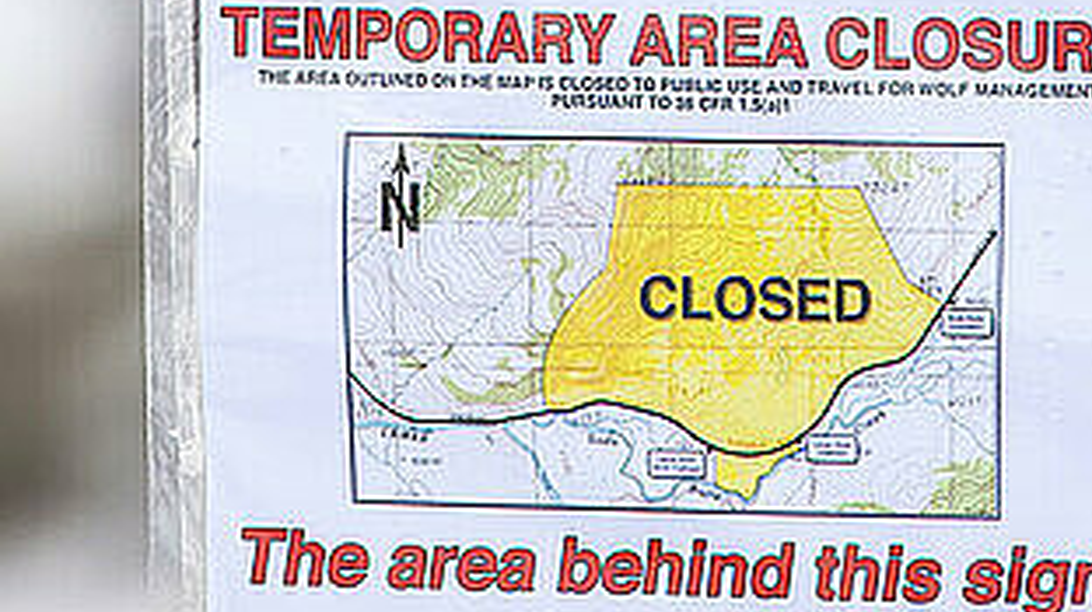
<question>What's your best estimate of how long the printed map is?</question>
<answer>18 cm</answer>
<question>What depth would a depth sensor at the camera report for the printed map?</question>
<answer>123 cm</answer>
